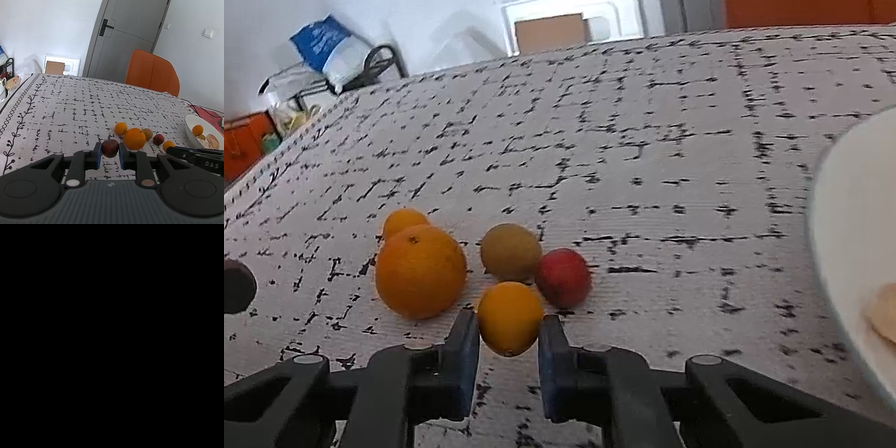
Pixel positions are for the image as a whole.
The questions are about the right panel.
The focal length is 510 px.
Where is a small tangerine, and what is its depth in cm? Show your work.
Pixel: (510, 317)
Edges: (496, 352), (519, 282)
Span in the image = √((519 - 496)² + (352 - 282)²) = 74 px
Actual span ≈ 2.0 cm
Depth = focal length × actual span / span in the image = 510 × 2.0 / 74 = 13.8 cm
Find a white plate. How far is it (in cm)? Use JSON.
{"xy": [839, 189], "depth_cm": 16.4}
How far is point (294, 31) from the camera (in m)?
1.984
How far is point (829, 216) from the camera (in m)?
0.153
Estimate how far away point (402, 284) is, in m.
0.208
